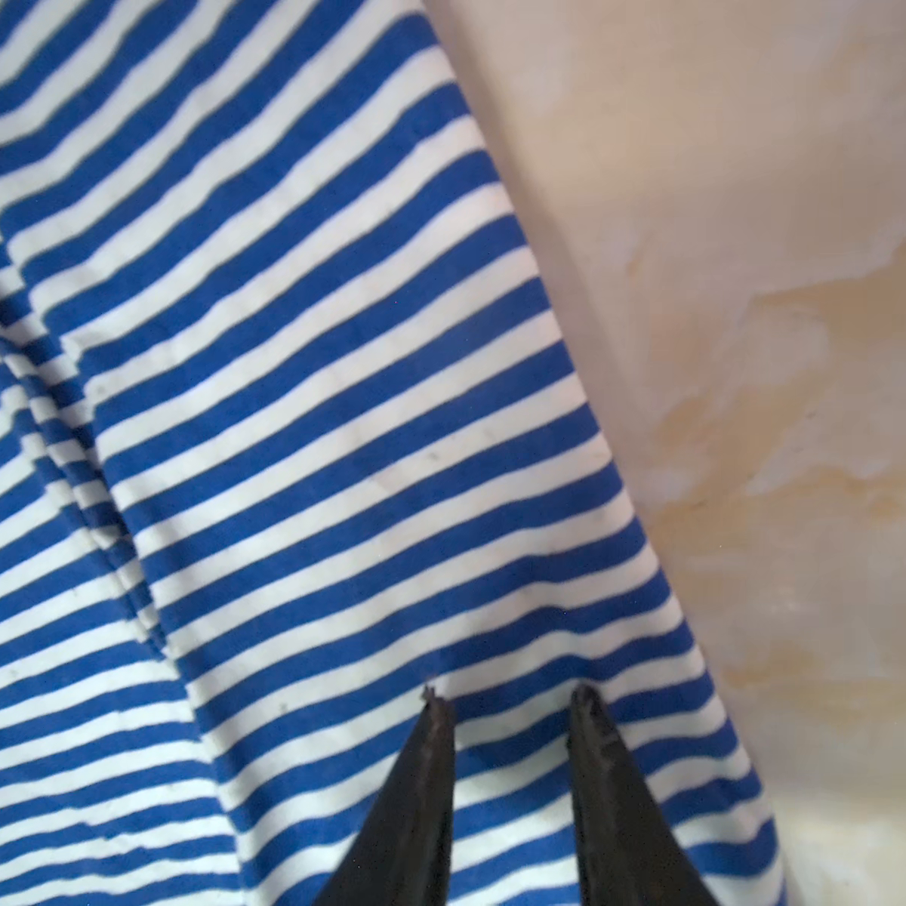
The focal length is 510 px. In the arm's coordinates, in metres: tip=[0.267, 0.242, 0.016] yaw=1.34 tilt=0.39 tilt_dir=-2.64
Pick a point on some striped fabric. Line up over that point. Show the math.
Striped fabric: at (214, 482)
Spot straight below the gripper: (505, 717)
Error right in the image ≈ -0.057 m
Error up in the image ≈ 0.040 m
Image right, in the arm's axes = (cos(yaw), sin(yaw)) = (cos(1.34), sin(1.34)) = (0.229, 0.973)
Image up, in the arm's axes = (-sin(yaw), cos(yaw)) = (-0.973, 0.229)
Move = error right × image right + error up × image up = -0.057 × (0.229, 0.973) + 0.040 × (-0.973, 0.229) = (-0.052, -0.046) m
Goal = tip + move = (0.267, 0.242) + (-0.052, -0.046) = (0.215, 0.196) m
Length of the move = √((-0.052)² + (-0.046)²) = 0.069 m
Lined up to begin with (within 0.02 m)? 0.069 ≥ 0.02, so no
